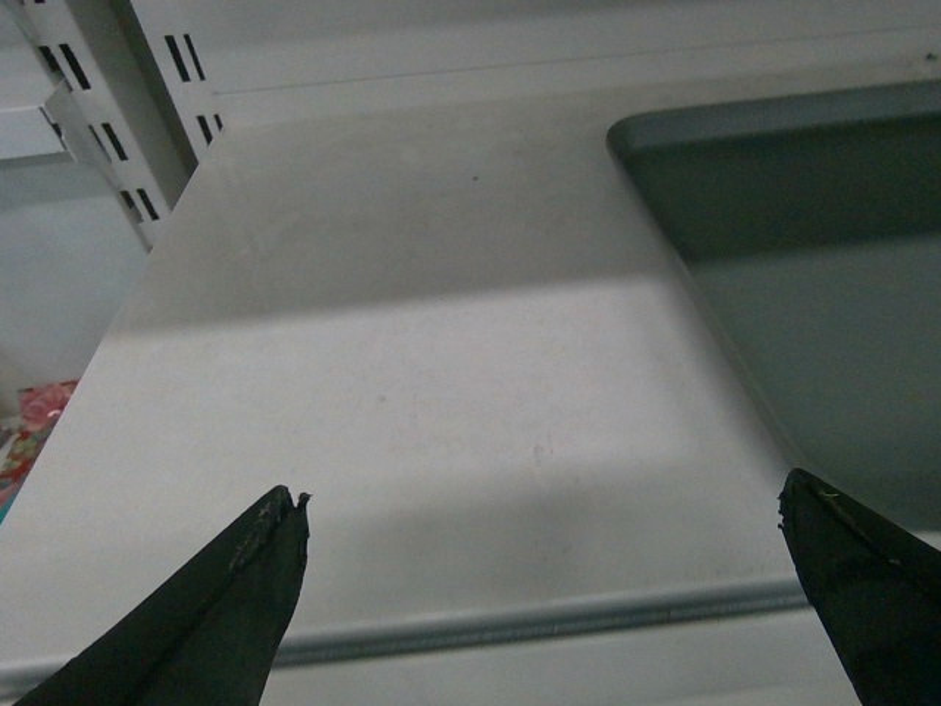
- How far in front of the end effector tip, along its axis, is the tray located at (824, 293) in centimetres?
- 14.7cm
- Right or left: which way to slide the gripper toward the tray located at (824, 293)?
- right
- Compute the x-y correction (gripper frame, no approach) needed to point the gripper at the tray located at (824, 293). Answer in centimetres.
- right: 13.4cm / down: 2.8cm
